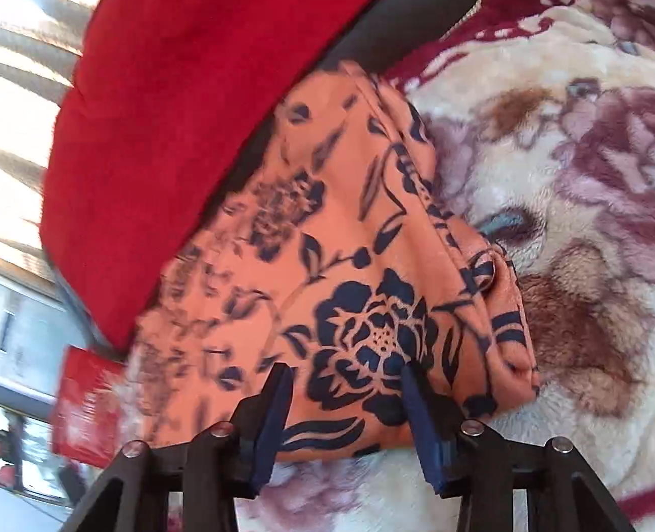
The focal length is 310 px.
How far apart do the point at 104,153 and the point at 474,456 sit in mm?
713

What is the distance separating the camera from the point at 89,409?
545 millimetres

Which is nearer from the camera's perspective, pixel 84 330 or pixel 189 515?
pixel 189 515

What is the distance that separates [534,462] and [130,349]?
957mm

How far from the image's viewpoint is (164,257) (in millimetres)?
556

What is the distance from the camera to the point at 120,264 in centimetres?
60.4

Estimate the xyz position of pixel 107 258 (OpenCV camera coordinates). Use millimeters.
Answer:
(-534, -27, 615)

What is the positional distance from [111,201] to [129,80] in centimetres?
26.0

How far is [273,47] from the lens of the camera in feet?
1.08

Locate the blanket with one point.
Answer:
(590, 235)

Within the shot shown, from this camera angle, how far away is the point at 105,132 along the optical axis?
462mm

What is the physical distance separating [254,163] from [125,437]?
0.66 meters

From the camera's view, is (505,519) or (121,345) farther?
(121,345)

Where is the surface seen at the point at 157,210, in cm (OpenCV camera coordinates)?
(-31.6, -10.6, 51.0)

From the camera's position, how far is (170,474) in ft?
0.20

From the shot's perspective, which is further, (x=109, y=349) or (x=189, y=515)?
(x=109, y=349)

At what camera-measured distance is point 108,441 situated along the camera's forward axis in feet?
1.76

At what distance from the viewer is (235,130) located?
39.8cm
